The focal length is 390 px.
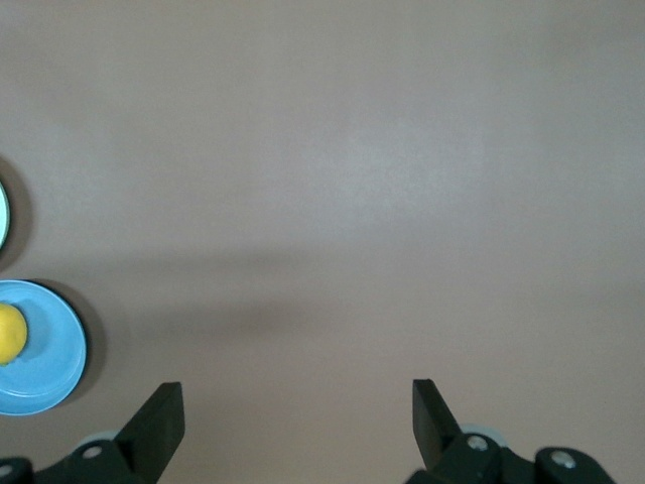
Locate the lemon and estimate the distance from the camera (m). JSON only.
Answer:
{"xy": [8, 334], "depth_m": 0.539}

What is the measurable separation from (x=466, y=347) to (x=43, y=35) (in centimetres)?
75.7

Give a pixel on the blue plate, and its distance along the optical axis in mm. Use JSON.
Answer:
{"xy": [50, 374], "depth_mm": 579}

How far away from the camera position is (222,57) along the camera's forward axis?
54.6cm

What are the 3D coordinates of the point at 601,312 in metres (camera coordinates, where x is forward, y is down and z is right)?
(0.585, 0.104, 0.418)

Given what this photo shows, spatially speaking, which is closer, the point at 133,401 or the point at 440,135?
the point at 440,135

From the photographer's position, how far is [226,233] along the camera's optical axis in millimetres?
570

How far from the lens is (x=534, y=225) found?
57.2 centimetres

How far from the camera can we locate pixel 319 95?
0.552 meters

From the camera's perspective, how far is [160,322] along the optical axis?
58.3cm

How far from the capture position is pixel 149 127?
1.821ft

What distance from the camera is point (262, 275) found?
22.71 inches

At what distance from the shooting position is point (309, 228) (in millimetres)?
570

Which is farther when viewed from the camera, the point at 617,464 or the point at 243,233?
the point at 617,464

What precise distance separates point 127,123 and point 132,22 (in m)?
0.139

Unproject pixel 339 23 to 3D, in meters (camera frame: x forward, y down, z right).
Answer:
(0.543, -0.308, 0.020)

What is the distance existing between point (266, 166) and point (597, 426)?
64.6 centimetres

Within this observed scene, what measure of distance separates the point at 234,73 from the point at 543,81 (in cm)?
44.1
